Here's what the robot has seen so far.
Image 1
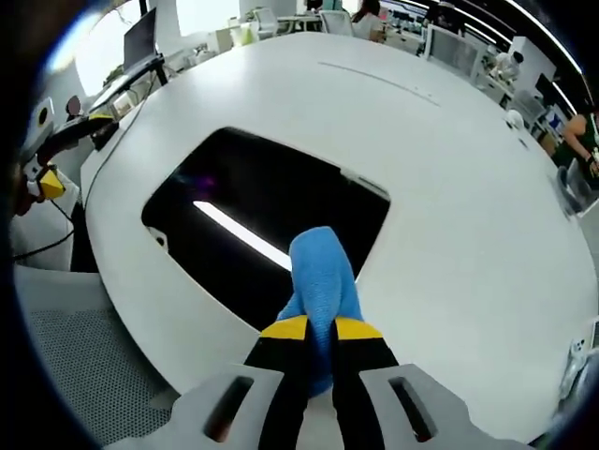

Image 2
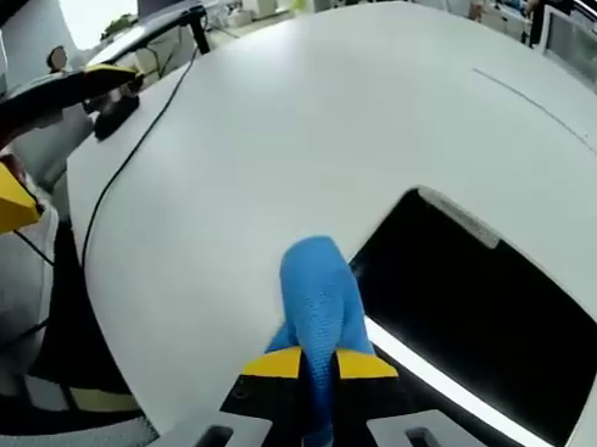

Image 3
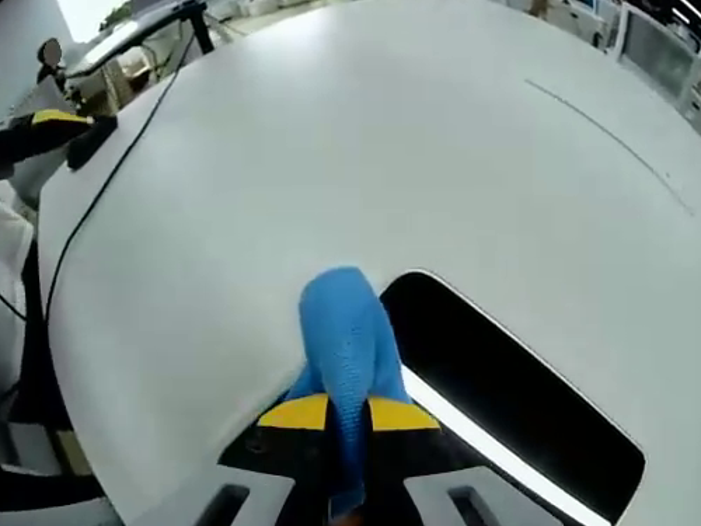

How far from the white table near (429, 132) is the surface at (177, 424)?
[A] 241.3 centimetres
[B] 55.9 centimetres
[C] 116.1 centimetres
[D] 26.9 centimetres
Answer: D
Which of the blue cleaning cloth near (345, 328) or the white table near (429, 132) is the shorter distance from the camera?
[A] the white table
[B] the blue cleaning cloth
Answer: B
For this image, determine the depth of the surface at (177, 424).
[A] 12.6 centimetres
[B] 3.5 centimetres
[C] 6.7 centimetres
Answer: A
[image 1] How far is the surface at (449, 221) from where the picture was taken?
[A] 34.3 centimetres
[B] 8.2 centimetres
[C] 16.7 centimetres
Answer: C
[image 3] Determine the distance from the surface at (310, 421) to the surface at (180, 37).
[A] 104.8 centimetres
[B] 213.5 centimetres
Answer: A
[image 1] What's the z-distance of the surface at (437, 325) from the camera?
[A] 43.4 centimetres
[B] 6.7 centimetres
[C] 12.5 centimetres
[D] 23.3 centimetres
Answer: C
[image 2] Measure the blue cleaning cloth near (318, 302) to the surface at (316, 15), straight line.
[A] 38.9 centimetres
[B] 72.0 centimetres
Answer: B
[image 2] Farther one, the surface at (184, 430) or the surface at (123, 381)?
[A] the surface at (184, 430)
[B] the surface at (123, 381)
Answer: B
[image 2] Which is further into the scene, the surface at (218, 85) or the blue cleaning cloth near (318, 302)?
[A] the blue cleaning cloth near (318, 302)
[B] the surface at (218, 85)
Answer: B
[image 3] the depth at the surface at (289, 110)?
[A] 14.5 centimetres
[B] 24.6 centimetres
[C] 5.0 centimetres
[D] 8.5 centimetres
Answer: B
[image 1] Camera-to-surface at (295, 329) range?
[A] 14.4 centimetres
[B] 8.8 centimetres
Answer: B
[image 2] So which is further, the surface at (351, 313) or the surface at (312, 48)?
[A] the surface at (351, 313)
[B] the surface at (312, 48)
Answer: B
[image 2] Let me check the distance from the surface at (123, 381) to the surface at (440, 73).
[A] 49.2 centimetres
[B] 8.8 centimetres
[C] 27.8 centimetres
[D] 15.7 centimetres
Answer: A
